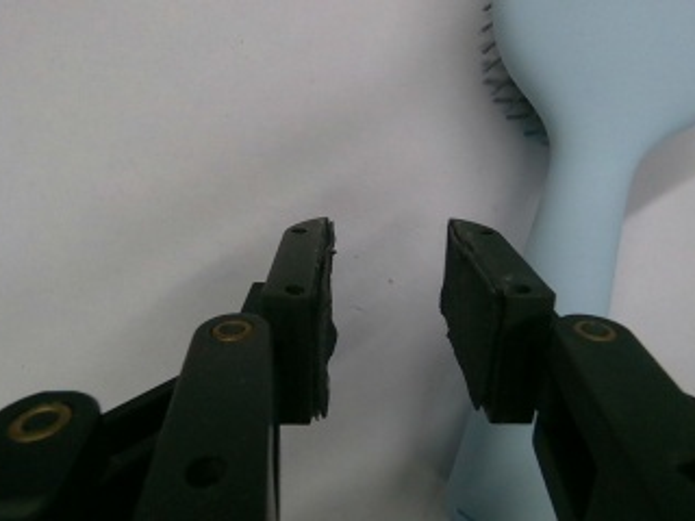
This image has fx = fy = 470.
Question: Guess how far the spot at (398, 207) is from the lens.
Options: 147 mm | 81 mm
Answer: 147 mm

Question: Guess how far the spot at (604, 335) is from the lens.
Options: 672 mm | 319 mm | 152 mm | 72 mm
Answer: 72 mm

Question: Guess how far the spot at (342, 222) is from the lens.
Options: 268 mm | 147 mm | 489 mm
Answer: 147 mm

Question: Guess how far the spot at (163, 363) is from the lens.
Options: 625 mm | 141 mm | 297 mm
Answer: 141 mm

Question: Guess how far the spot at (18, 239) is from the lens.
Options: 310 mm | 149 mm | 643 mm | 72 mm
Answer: 149 mm

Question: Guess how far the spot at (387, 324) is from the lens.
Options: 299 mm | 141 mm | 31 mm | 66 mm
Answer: 141 mm

